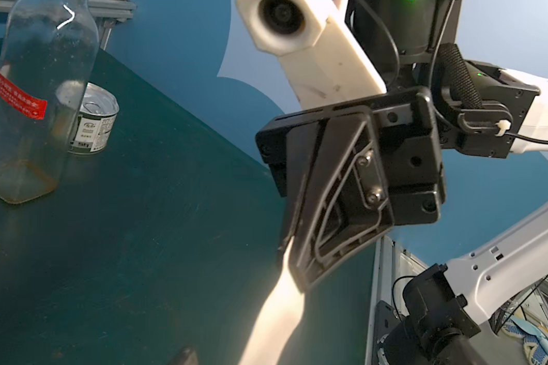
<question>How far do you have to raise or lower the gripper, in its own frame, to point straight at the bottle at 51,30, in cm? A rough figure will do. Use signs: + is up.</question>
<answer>+4</answer>
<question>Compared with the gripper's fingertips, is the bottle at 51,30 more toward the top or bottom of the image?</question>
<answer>top</answer>
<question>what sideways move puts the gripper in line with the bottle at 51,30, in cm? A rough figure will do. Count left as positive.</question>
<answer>+23</answer>
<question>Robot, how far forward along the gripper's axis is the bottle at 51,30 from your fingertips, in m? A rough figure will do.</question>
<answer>0.24</answer>
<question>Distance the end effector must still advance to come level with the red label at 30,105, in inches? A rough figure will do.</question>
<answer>9</answer>
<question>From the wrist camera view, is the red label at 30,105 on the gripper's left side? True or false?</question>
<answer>true</answer>
